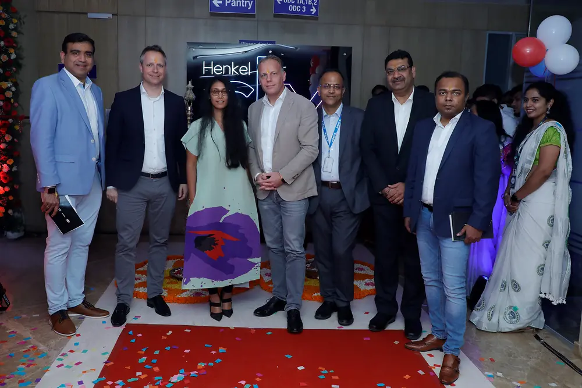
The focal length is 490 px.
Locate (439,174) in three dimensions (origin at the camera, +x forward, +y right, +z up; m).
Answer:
(2.71, 0.82, 0.11)

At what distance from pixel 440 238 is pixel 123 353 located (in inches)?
76.7

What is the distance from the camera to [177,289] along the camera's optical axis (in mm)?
3969

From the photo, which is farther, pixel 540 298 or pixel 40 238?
pixel 40 238

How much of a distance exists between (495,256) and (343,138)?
163cm

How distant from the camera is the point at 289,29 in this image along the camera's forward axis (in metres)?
5.69

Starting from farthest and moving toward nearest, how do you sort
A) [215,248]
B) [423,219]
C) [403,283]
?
[403,283] > [215,248] > [423,219]

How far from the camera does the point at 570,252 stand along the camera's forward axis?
341 centimetres

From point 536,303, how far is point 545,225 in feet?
1.80

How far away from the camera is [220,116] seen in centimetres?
331

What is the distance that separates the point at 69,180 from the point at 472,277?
10.0 ft

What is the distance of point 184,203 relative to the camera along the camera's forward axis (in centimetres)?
586

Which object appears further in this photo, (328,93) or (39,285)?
(39,285)

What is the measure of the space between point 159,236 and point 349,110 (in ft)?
5.21

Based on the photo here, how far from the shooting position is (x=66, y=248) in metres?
3.25

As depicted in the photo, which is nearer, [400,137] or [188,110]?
[400,137]

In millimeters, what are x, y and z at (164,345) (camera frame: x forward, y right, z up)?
(3012, -767, -924)

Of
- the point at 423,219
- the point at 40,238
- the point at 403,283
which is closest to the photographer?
the point at 423,219

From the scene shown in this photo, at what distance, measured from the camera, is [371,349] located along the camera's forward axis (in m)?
3.05

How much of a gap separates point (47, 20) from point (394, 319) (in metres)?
4.89

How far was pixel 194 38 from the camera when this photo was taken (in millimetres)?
5629

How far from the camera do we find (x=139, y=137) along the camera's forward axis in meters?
3.27

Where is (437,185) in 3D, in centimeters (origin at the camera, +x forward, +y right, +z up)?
(273, 81, 4)
